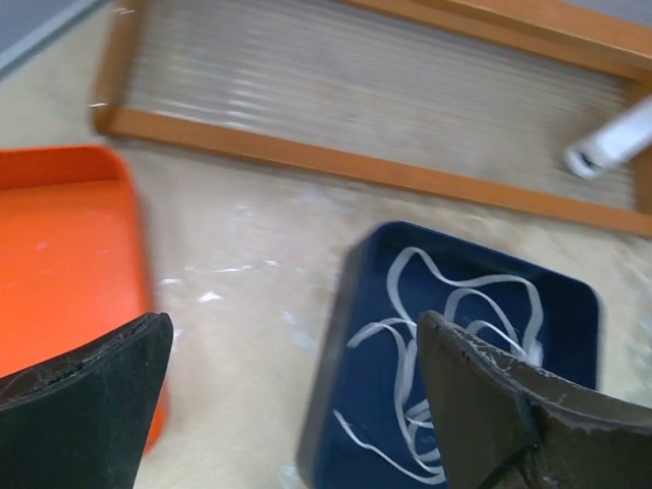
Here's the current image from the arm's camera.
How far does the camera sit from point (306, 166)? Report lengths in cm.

Maybe 32.9cm.

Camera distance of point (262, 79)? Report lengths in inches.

Estimated at 14.2in.

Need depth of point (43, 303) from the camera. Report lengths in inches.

It's about 10.9in away.

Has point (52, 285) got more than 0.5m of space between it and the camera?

Nope.

